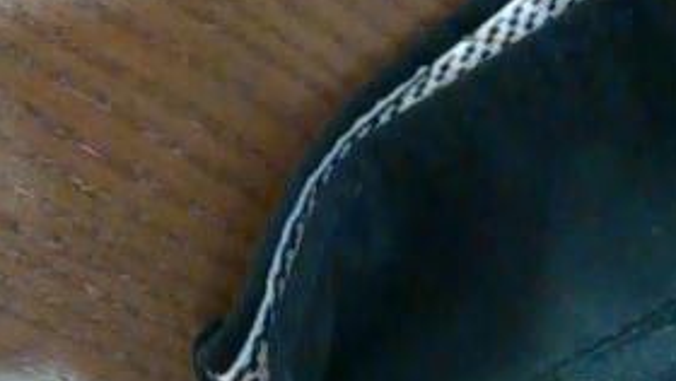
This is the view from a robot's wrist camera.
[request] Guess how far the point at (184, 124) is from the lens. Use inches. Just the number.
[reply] 3.3
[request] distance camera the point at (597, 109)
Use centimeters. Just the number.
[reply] 9.8
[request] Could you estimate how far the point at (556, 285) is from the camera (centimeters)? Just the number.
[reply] 10.5
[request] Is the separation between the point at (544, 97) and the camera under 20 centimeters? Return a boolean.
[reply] True
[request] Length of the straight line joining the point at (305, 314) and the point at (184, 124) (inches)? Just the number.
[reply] 1.0
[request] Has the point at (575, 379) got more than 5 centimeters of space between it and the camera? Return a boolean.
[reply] True
